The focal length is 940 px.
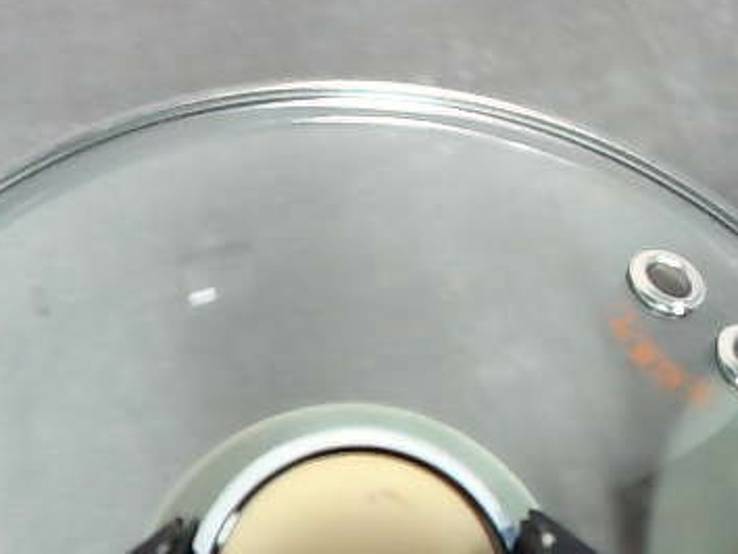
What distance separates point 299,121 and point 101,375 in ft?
0.825

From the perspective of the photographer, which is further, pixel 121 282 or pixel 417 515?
pixel 121 282

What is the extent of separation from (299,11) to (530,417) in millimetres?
244

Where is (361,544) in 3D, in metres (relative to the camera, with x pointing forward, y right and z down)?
(0.111, -0.001, 0.032)

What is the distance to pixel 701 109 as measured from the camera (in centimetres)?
47.1

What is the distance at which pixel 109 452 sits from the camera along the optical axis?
40.2 cm

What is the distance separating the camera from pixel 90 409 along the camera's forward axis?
411 mm

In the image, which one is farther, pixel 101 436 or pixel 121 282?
pixel 121 282

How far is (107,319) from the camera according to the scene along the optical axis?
429 mm

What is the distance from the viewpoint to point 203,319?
433mm

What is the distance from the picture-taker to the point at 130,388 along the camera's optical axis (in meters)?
0.416

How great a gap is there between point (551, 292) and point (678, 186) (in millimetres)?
232

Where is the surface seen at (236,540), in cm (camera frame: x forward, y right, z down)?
(11.1, -1.6, 3.2)

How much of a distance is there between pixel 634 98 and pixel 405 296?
0.153 metres

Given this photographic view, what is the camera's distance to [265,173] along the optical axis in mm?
452

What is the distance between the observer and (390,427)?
4.72 inches

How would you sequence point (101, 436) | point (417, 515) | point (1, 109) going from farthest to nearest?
point (1, 109), point (101, 436), point (417, 515)
